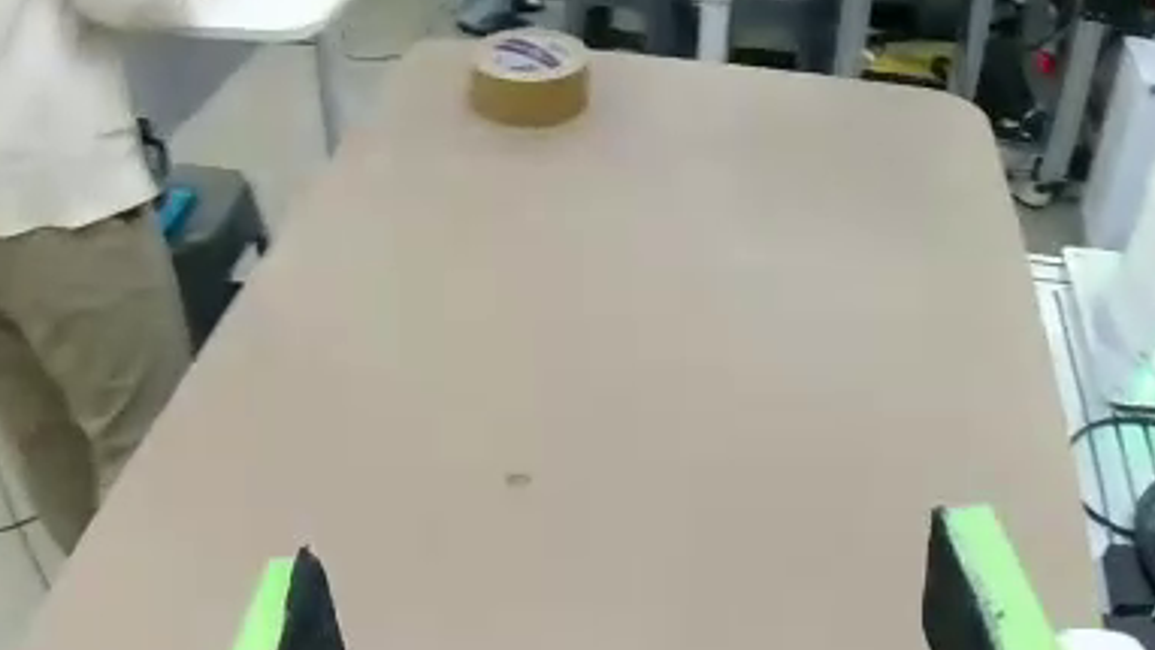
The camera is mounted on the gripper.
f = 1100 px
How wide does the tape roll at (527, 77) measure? 10.7 cm
